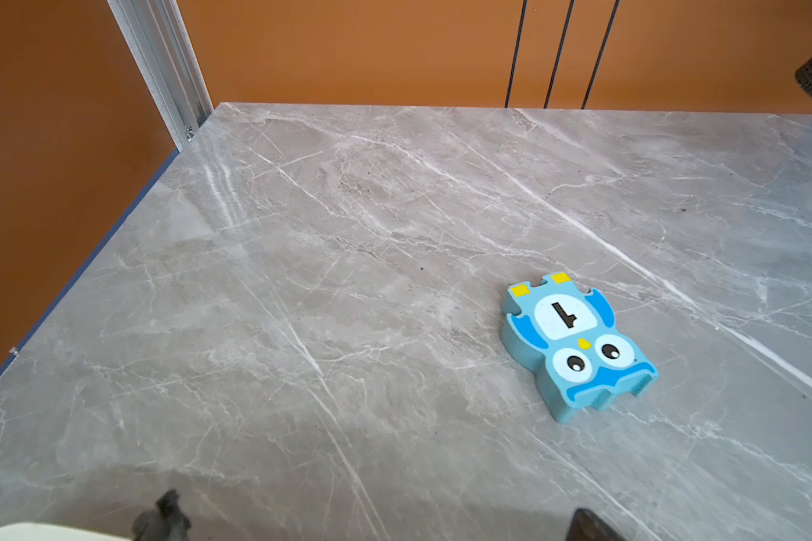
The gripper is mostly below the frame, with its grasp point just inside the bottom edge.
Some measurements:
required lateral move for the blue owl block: right
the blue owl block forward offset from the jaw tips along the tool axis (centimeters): 11
